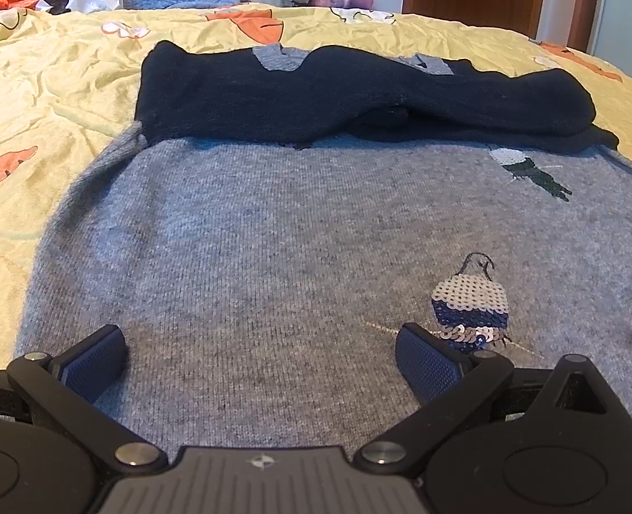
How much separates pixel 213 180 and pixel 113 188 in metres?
0.053

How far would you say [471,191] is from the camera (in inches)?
9.08

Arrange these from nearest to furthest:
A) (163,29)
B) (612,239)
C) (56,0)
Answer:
(612,239), (163,29), (56,0)

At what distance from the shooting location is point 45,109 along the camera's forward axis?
0.271m

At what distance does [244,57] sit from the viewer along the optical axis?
36.1 cm

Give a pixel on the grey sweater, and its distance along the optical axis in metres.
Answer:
[268,238], 0.183 metres

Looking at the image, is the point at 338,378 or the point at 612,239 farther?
the point at 612,239

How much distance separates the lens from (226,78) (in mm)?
299

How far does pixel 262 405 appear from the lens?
0.419 ft

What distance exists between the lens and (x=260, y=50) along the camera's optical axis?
1.242ft

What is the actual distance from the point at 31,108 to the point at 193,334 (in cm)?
27.3

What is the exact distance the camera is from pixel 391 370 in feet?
0.468

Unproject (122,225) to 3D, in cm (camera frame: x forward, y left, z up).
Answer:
(17.7, 8.8, 1.4)

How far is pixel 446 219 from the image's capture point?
20.8cm

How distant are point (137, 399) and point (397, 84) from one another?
242mm

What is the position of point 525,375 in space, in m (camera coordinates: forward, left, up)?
(0.092, -0.053, -0.030)

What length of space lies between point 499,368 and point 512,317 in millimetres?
85

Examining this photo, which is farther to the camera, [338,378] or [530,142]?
[530,142]
